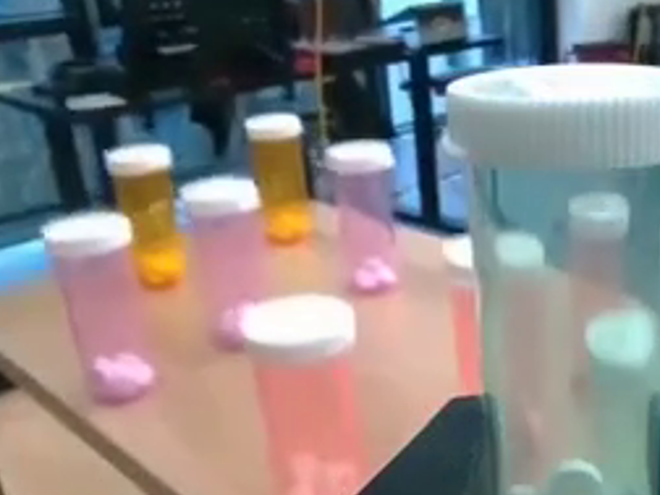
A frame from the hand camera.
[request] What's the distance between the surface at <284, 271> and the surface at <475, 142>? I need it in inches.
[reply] 13.2 inches
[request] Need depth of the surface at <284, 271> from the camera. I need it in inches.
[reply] 16.3 inches
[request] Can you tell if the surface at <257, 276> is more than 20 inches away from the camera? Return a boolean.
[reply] false
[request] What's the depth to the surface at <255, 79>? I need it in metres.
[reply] 2.502 metres
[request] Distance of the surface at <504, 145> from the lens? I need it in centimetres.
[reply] 7.9 centimetres
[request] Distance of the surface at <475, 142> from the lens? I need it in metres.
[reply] 0.083 metres
